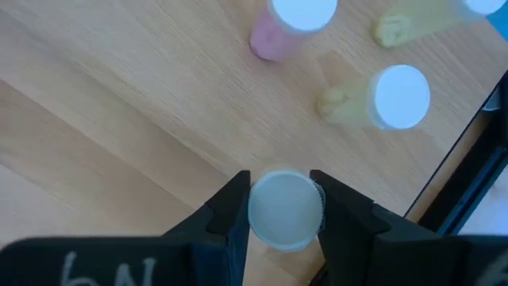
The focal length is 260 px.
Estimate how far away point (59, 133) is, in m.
0.18
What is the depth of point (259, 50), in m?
0.14
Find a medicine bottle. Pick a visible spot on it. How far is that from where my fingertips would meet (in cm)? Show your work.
Where the fingertips would meet: pixel (277, 186), depth ≈ 10.9 cm
Medicine bottle: pixel (285, 208), depth ≈ 9.0 cm
Forward = object depth − fingertip depth = 9.0 − 10.9 = -1.9 cm
Right of the fingertips ≈ 0.1 cm
Down from the fingertips ≈ 0.5 cm
Total distance = √(forward² + right² + down²) = √((-1.9)² + 0.1² + 0.5²) = 2.0 cm
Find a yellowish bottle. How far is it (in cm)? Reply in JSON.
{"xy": [380, 98], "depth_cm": 10.4}
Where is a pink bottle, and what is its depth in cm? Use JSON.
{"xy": [287, 23], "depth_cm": 9.5}
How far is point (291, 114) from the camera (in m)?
0.16
